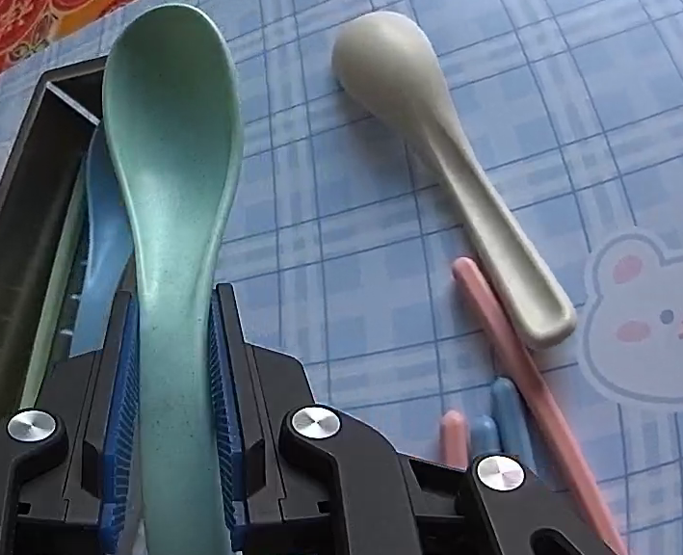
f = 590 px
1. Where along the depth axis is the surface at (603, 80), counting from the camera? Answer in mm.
180 millimetres
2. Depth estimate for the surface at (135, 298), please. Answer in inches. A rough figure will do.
5 inches
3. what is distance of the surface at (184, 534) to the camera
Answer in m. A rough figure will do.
0.10 metres
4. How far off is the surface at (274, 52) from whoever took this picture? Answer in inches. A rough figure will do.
9 inches
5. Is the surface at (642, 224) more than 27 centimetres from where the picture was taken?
no
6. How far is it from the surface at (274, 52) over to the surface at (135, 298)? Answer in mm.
159 millimetres
